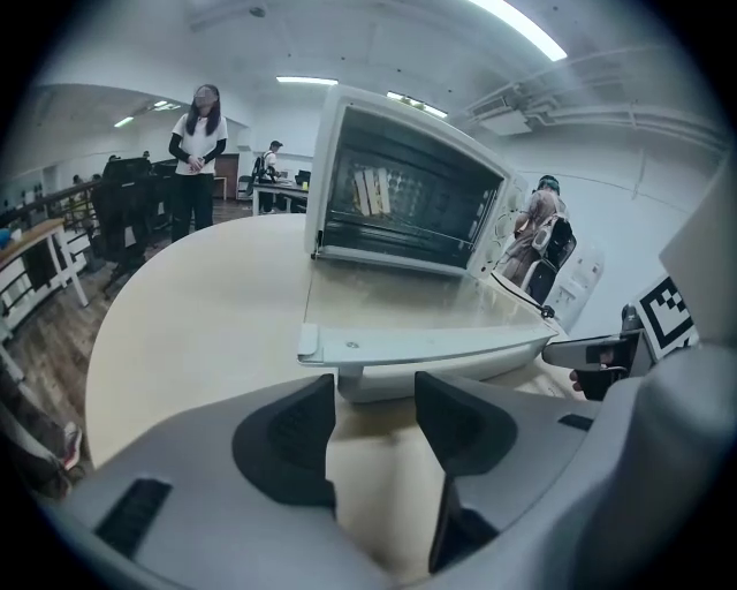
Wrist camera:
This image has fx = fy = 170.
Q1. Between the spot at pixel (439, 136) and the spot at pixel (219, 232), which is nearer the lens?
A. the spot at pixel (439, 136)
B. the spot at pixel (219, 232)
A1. A.

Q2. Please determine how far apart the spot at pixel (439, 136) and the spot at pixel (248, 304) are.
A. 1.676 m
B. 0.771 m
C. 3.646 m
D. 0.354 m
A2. D.

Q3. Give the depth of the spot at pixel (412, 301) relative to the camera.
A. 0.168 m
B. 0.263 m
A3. B.

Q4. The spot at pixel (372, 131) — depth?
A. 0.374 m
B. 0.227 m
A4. B.

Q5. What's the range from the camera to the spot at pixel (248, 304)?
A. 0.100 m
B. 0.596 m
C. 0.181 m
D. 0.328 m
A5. C.

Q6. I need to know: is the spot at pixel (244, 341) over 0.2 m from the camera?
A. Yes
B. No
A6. B.

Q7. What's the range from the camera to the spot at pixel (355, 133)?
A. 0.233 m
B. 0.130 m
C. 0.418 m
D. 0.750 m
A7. A.

